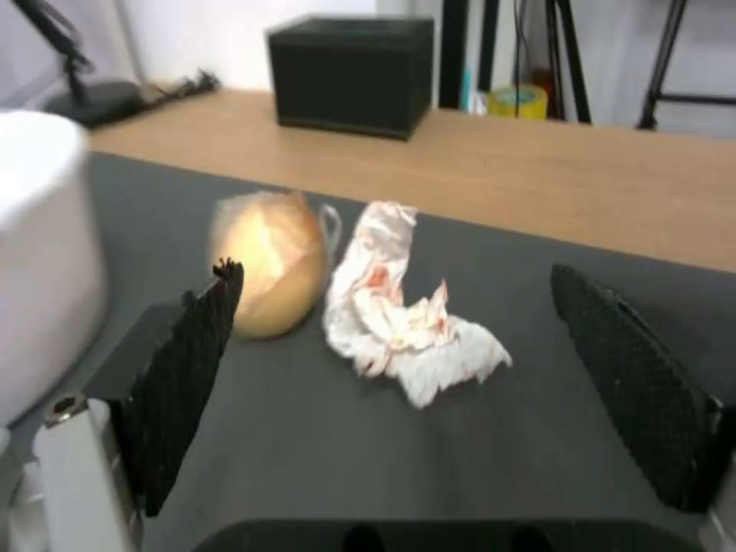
(1) Depth difference? pixel [539, 224] vs. the tissue at [402, 333]. (Unit: millimeters)
Solution: Roughly 109 millimetres.
(2) Which is nearest the camera out of pixel [261, 150] and pixel [83, 271]?
Solution: Pixel [83, 271].
(3) Can you see the yellowish bun? True or false?
Solution: True.
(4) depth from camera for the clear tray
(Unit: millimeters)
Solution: No clear tray in view, so I can't say.
